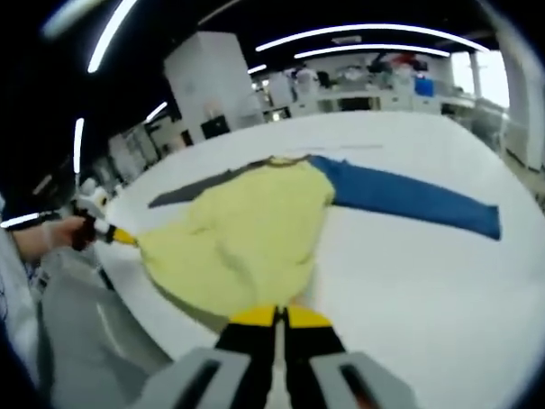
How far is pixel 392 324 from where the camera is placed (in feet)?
0.400

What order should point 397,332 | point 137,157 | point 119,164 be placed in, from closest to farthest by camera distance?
point 397,332 → point 119,164 → point 137,157

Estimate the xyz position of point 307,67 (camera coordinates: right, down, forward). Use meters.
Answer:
(1.070, -4.391, 4.771)

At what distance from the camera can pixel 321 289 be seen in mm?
182

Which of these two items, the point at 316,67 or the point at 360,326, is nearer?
the point at 360,326

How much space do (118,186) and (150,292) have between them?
5.113 feet

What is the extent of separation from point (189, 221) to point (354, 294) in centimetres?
33.7

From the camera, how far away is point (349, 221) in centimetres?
25.5

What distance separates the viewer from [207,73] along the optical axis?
227.5 centimetres

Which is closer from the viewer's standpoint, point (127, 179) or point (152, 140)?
point (127, 179)

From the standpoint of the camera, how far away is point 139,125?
15.261 ft

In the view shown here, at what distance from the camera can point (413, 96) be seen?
4.795 feet

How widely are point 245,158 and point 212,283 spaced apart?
51.1cm

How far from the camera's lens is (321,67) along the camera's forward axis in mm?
4668

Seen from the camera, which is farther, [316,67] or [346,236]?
[316,67]

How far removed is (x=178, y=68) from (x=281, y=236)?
355.4cm

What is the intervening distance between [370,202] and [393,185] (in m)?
0.072

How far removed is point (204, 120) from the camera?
2.755 metres

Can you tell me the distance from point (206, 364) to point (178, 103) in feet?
12.040

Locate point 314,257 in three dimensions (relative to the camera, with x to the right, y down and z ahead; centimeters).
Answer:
(5.2, 6.5, 22.2)

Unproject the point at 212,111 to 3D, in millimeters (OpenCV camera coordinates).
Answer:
(-937, -1460, 2582)

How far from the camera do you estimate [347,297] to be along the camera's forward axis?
0.540 feet

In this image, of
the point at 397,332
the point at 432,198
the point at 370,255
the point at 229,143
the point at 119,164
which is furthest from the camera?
the point at 119,164
